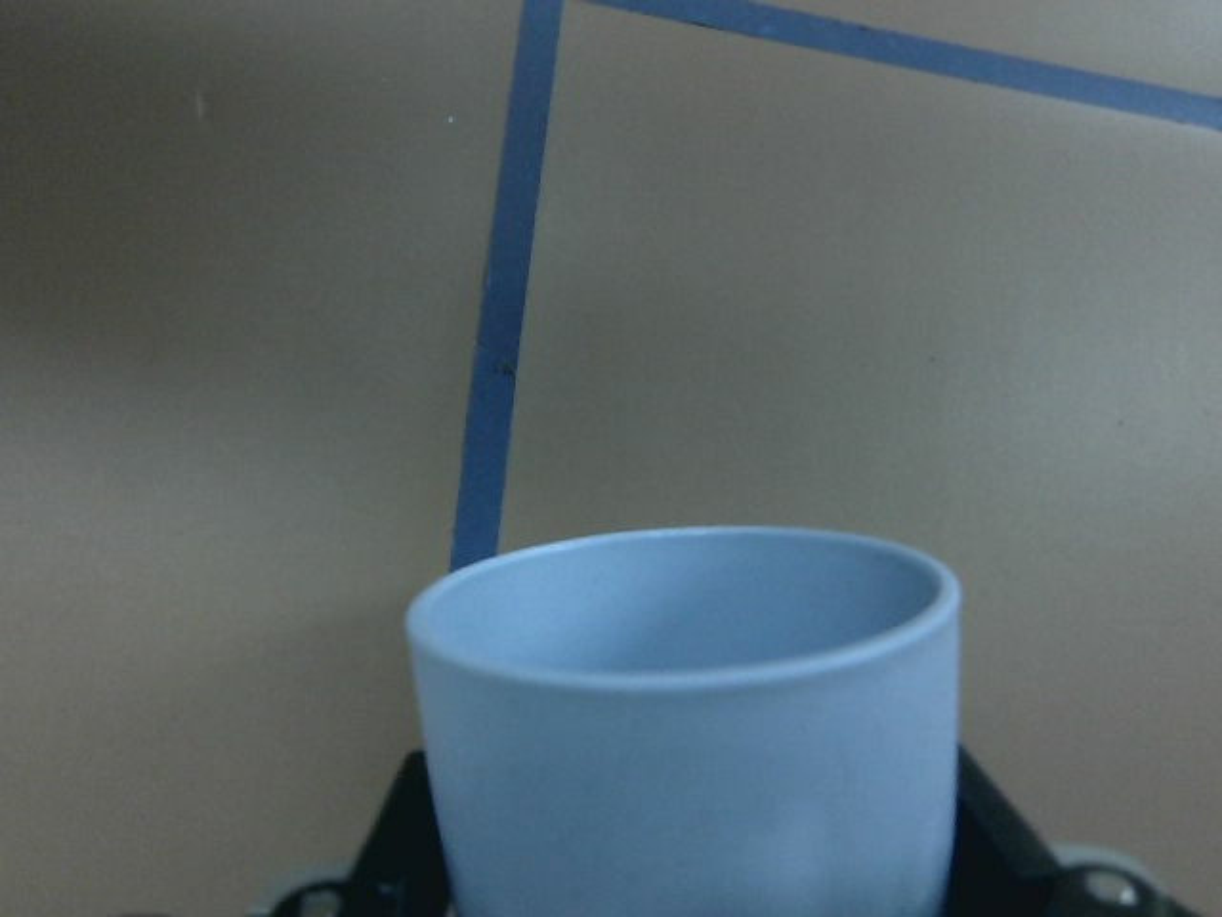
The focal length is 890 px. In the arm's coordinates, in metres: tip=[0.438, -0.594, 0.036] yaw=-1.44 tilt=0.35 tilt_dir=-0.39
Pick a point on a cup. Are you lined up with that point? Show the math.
Cup: pixel (680, 721)
Going straight down, the gripper lands at: (680, 781)
Offset right in the picture ~ -0.012 m
Offset up in the picture ~ 0.015 m
Picture right, in the arm's axes = (cos(yaw), sin(yaw)) = (cos(-1.44), sin(-1.44)) = (0.130, -0.991)
Picture up, in the arm's axes = (-sin(yaw), cos(yaw)) = (0.991, 0.130)
Move = offset right * picture right + offset up * picture up = -0.012 * (0.130, -0.991) + 0.015 * (0.991, 0.130) = (0.013, 0.014) m
Goal = tip + move = (0.438, -0.594) + (0.013, 0.014) = (0.451, -0.580) m
Length of the move = sqrt(0.013**2 + 0.014**2) = 0.019 m
Lined up (within 0.02 m)? 0.019 < 0.02, so yes
